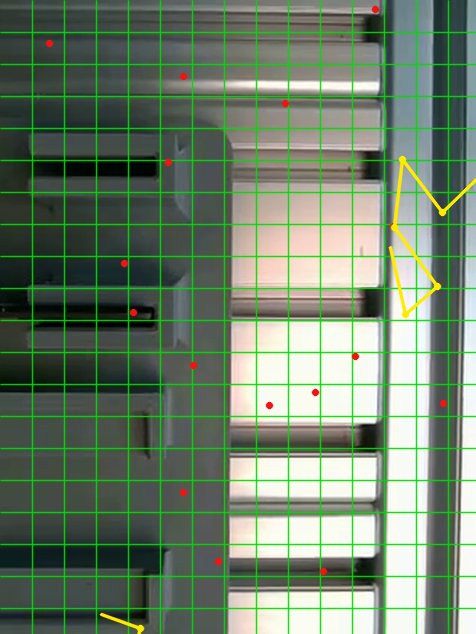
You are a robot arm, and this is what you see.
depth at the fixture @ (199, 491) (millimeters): 172
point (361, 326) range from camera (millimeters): 176
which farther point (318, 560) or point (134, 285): point (318, 560)
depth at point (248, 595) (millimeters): 183
